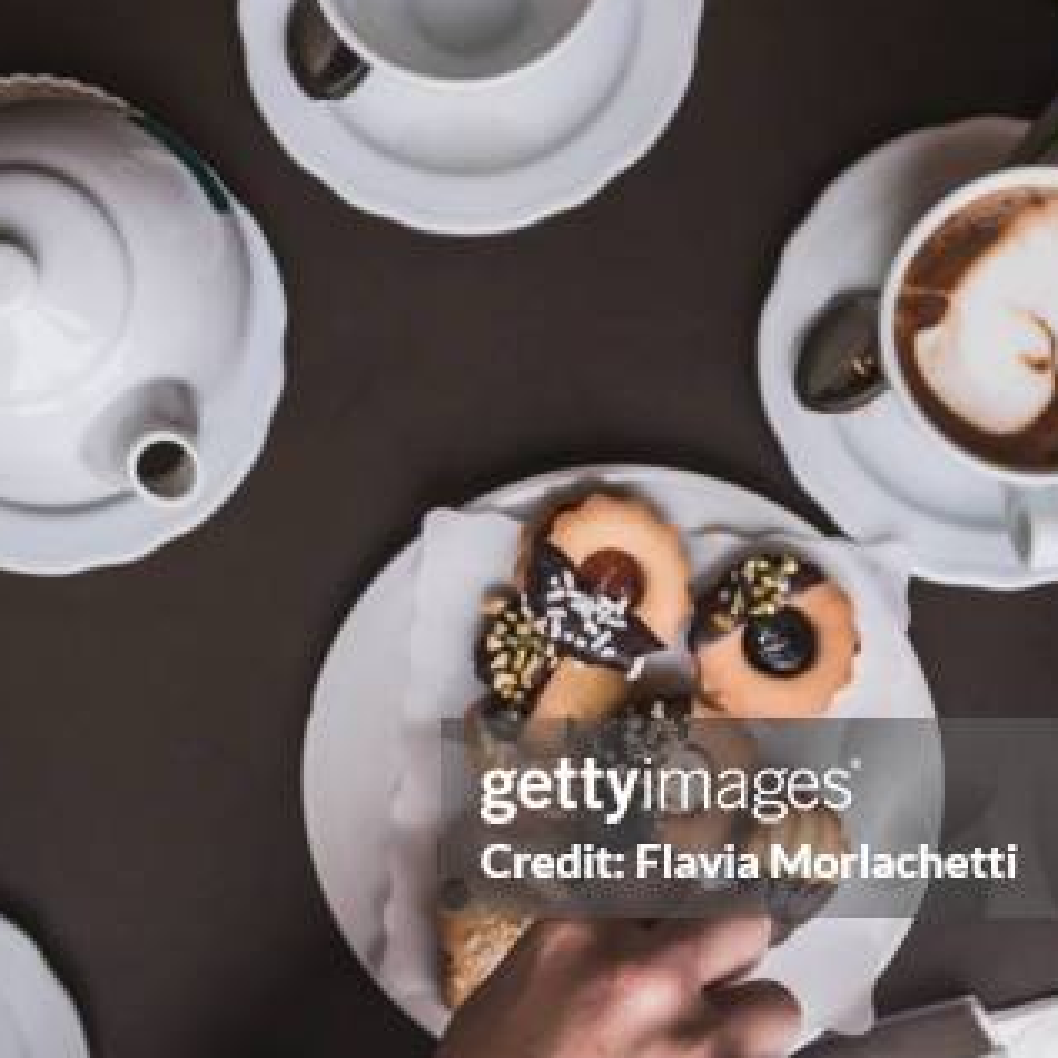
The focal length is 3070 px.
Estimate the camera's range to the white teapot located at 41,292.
Roughly 87.5 centimetres from the viewpoint.
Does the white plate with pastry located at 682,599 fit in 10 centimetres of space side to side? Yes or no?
No.
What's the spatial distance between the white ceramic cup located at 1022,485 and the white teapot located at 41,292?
About 30.9 centimetres apart.
